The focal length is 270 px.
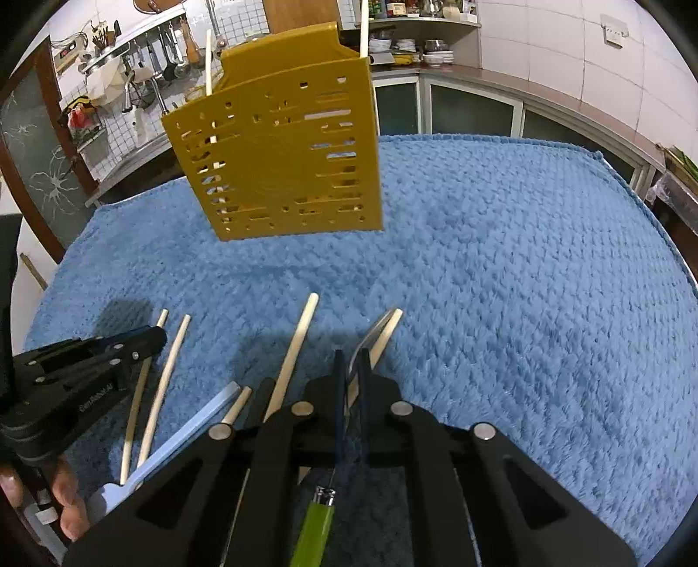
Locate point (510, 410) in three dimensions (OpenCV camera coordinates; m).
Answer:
(0.083, 0.064, 0.110)

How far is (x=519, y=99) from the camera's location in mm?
625

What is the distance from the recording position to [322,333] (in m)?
0.15

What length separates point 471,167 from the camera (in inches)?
10.12

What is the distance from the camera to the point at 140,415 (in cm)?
12.7

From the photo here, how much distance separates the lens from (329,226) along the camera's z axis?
0.21 m

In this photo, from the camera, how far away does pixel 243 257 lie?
208 mm

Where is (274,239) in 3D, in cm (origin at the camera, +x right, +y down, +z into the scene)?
(-6.3, -3.9, 21.6)

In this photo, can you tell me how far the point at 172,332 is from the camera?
0.17 meters

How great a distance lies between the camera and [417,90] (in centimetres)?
100.8

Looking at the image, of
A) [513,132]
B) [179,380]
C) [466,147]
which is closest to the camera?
[179,380]

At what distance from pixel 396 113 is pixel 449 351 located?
4.165 feet

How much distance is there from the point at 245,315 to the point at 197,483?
133mm

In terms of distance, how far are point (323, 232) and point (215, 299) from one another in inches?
3.95

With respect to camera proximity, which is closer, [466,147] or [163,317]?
[163,317]

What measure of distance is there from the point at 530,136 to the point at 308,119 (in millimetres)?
994

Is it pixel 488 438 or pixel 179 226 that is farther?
pixel 179 226
